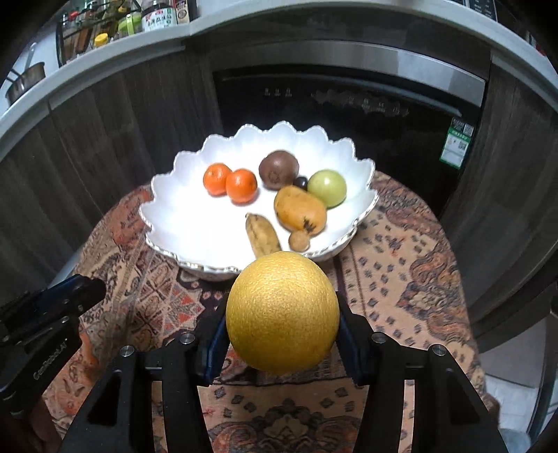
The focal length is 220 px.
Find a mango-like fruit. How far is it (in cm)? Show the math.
Location: (299, 208)
Endpoints: (290, 231), (310, 193)
Span in the image = sqrt((310 - 290)^2 + (231 - 193)^2) = 43 px
True span: about 4.8 cm
Distance from the camera = focal length * true span / span in the image = 220 * 4.8 / 43 = 24.6 cm
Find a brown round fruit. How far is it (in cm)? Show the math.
Location: (278, 169)
Endpoints: (261, 177), (297, 160)
Span in the image = sqrt((297 - 261)^2 + (177 - 160)^2) = 40 px
True span: about 5.4 cm
Distance from the camera = focal length * true span / span in the image = 220 * 5.4 / 40 = 29.7 cm
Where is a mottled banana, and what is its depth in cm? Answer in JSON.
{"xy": [262, 234], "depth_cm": 21.2}
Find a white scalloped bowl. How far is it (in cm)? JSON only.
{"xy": [181, 223], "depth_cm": 26.1}
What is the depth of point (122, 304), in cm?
20.4
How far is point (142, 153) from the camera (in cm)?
41.7
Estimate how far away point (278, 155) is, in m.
0.28
